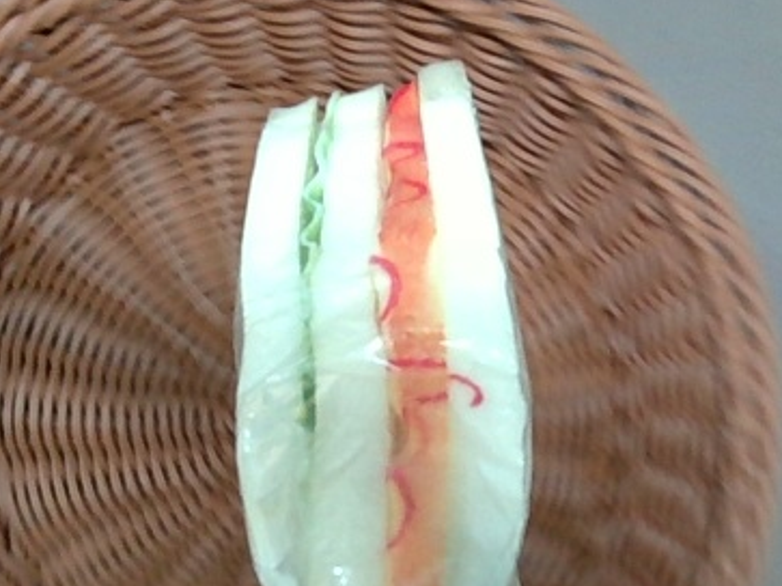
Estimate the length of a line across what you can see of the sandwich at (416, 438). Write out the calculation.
Real size ≈ 4.8 cm
Edges: (238, 453), (530, 429)
Size in the image = √((530 - 238)² + (453 - 429)²) = 293 px
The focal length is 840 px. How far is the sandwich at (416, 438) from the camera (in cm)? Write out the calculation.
Depth = focal length × real size / size in the image = 840 × 4.8 / 293 = 13.8 cm
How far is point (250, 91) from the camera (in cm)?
27.6
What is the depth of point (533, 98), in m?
0.25
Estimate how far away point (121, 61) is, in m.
0.25
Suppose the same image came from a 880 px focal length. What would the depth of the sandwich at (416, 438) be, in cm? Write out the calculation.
Depth = focal length × real size / size in the image = 880 × 4.8 / 293 = 14.4 cm
